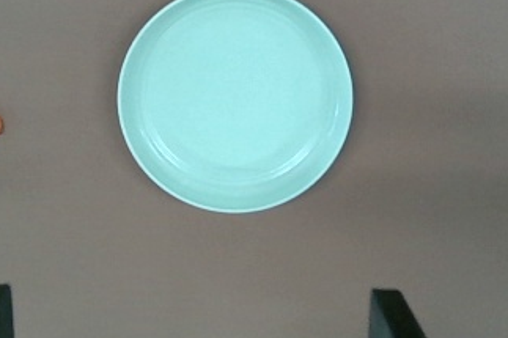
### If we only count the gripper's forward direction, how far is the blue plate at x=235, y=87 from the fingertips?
37.1 centimetres.

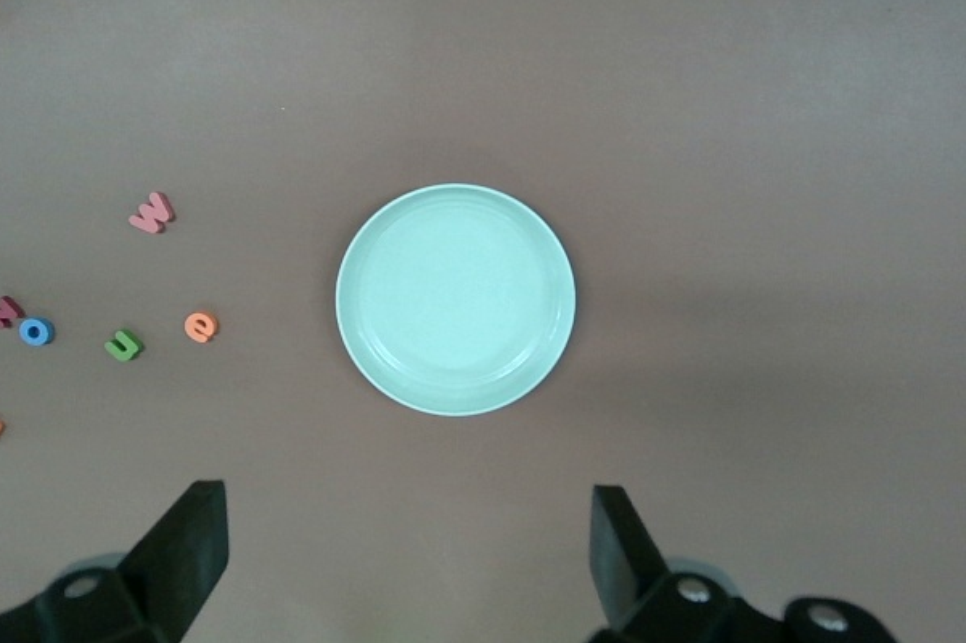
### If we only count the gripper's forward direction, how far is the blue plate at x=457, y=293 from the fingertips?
37.2 centimetres.

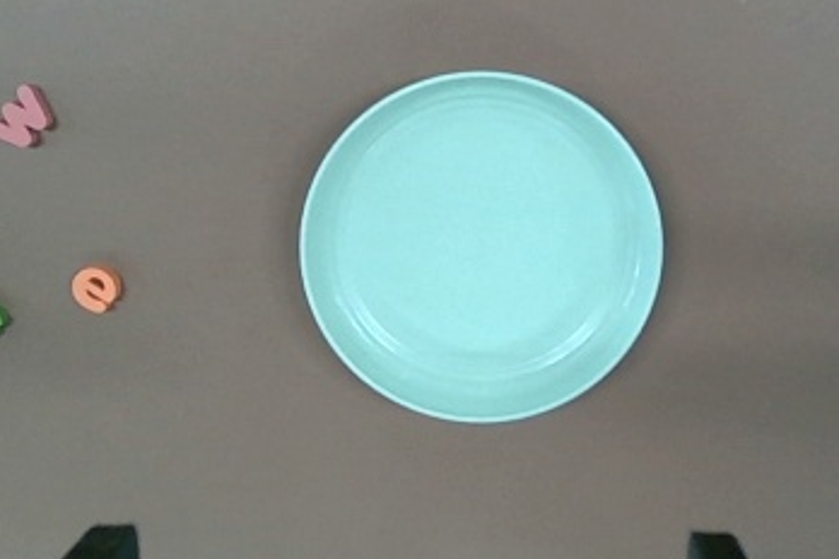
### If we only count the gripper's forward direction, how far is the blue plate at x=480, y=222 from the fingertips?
36.7 centimetres.

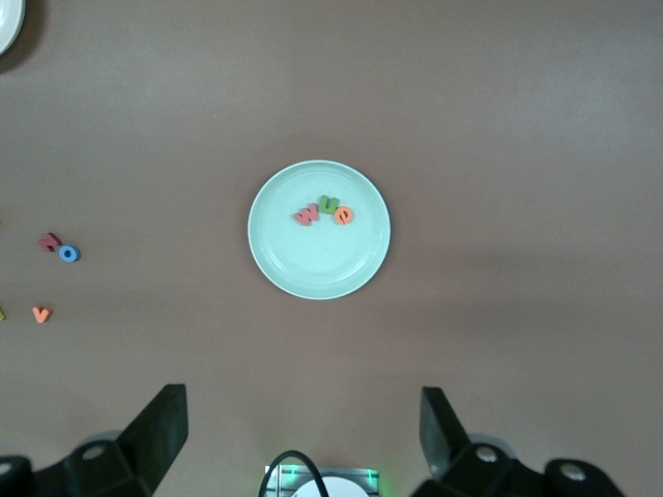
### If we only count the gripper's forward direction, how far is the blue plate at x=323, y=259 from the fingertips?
42.9 centimetres.

